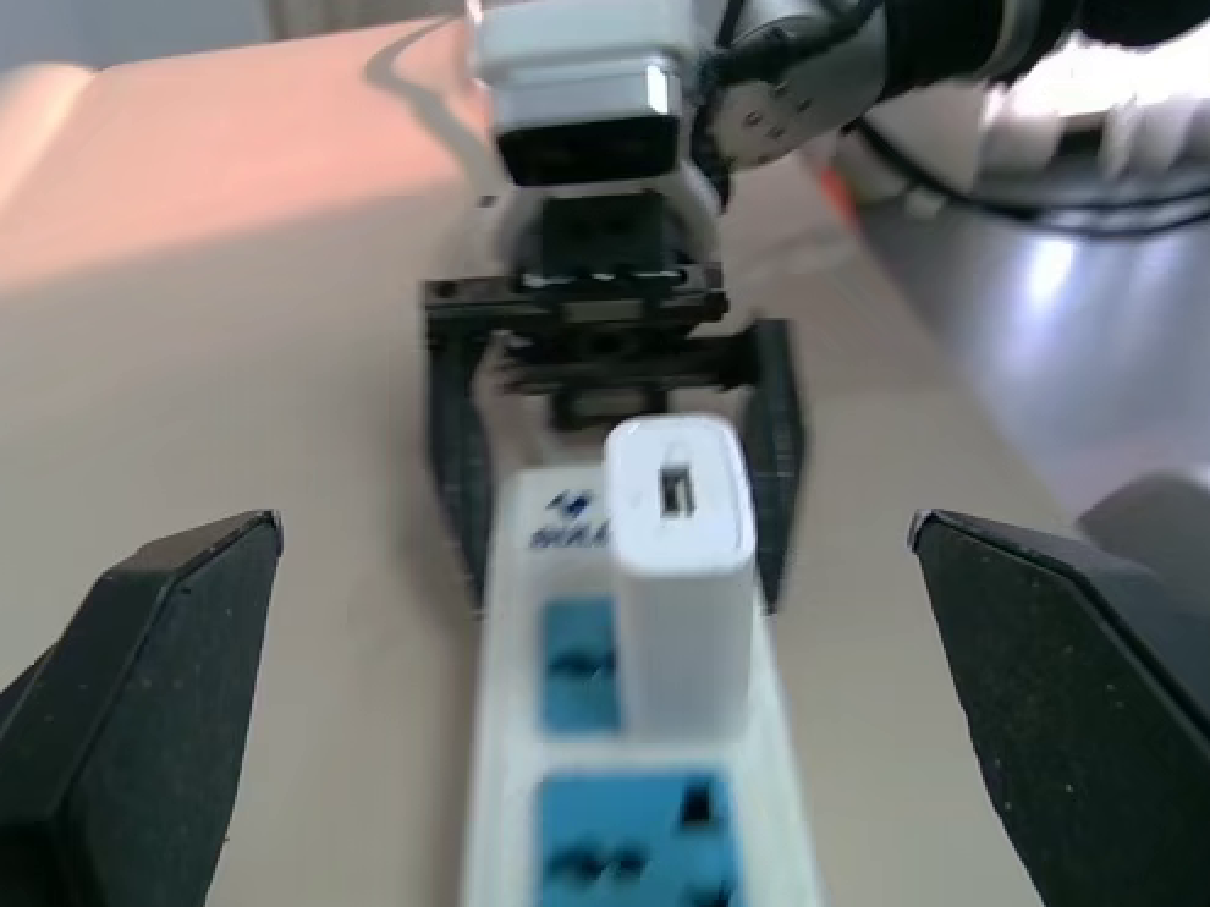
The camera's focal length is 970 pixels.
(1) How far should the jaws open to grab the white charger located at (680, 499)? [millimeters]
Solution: 22
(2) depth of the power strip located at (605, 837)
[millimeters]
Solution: 169
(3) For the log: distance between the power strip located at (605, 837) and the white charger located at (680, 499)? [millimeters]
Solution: 61
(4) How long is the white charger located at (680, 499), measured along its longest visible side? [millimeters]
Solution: 60
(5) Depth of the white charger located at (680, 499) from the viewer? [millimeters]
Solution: 163
